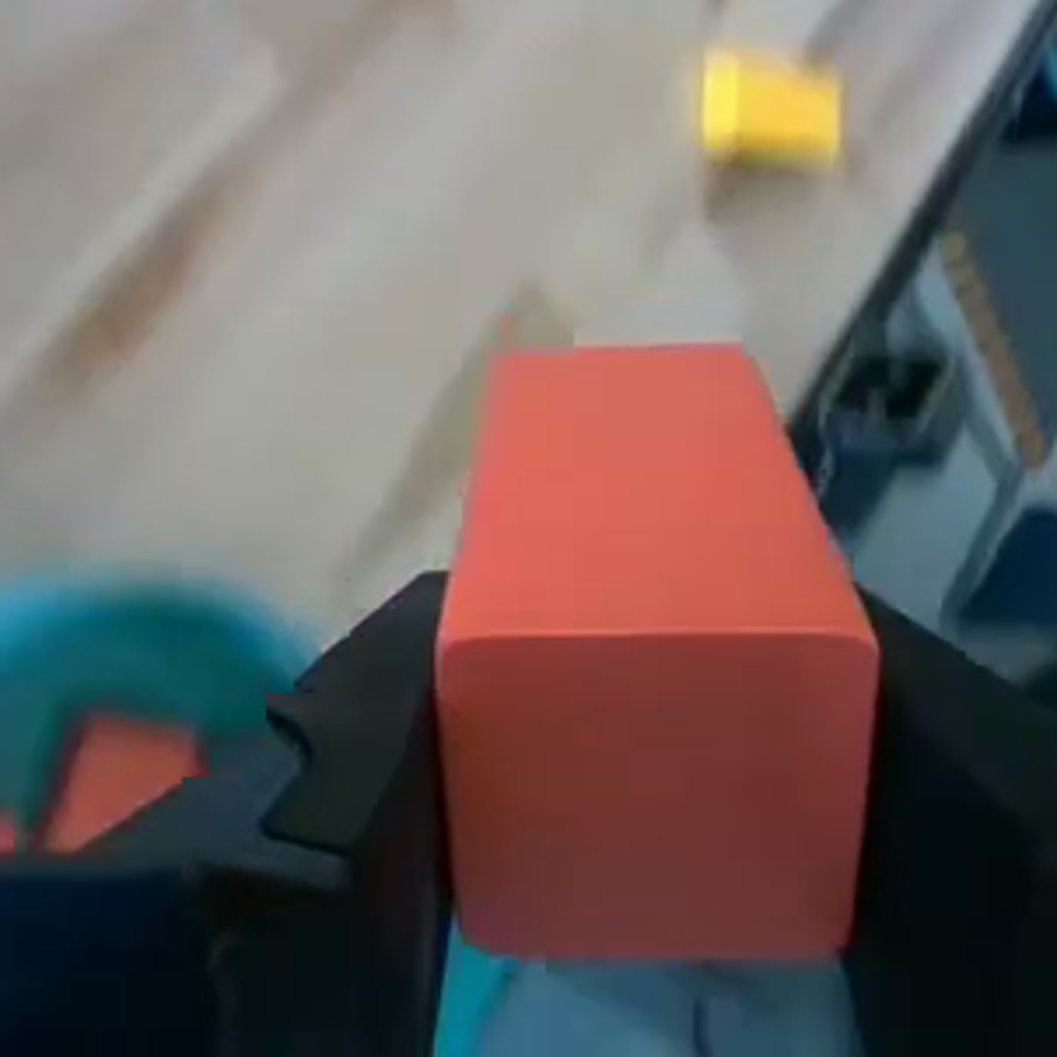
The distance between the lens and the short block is 3 in.
